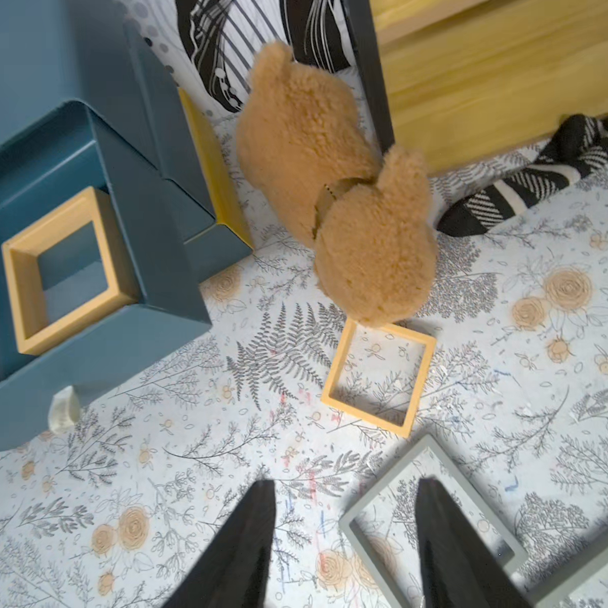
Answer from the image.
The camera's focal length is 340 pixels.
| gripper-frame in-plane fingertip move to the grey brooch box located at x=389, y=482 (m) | right by 0.037, down by 0.177 |
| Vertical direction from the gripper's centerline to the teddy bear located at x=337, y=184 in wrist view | up |
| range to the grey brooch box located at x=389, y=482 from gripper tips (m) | 0.229 |
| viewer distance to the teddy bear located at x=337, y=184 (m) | 0.294 |
